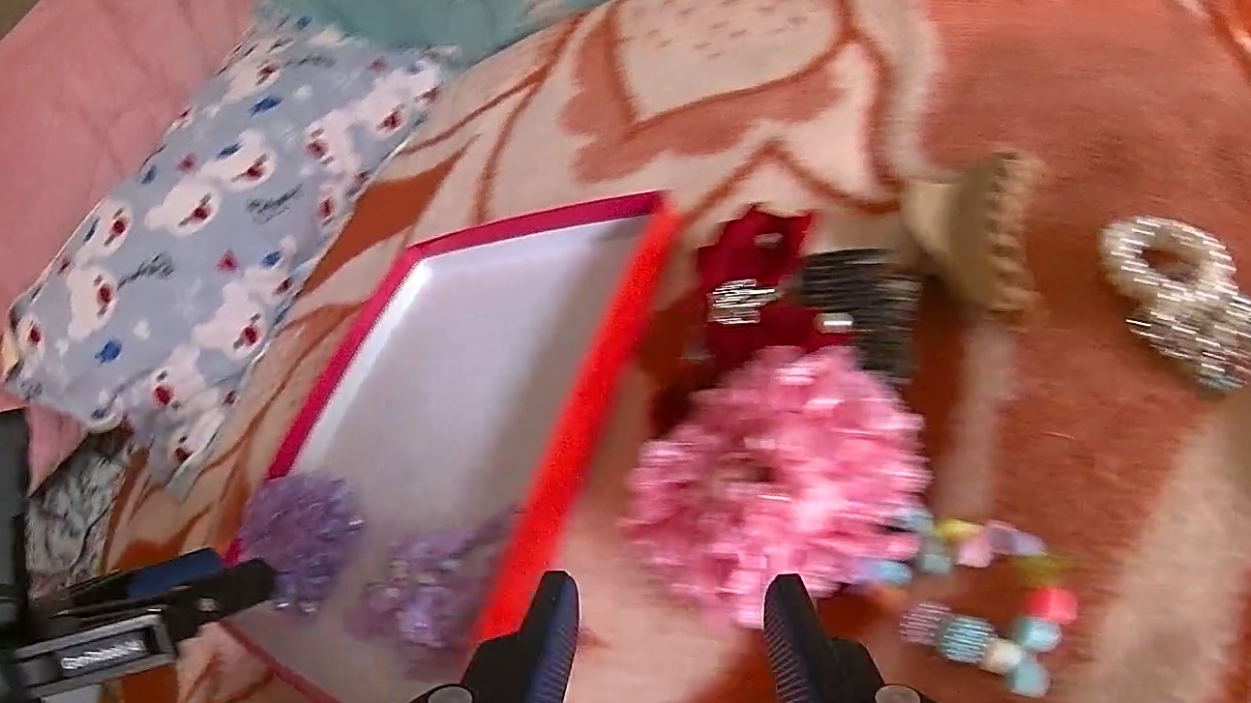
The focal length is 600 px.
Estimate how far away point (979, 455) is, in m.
0.187
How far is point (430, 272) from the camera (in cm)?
39.9
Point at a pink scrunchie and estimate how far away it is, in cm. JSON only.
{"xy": [789, 471], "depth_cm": 16.9}
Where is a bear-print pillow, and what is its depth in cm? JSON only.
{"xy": [181, 235], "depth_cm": 38.7}
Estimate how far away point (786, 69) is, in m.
0.362
